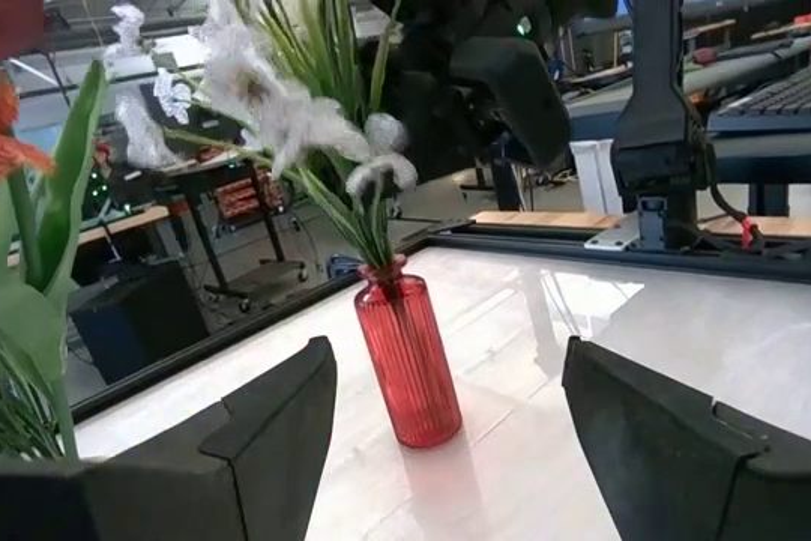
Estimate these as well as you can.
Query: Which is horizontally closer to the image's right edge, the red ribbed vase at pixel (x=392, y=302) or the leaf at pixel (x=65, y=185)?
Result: the red ribbed vase
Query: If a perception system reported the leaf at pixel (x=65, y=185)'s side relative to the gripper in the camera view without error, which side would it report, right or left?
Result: left
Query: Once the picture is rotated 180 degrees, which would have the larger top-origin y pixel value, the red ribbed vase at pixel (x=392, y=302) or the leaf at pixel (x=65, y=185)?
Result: the leaf
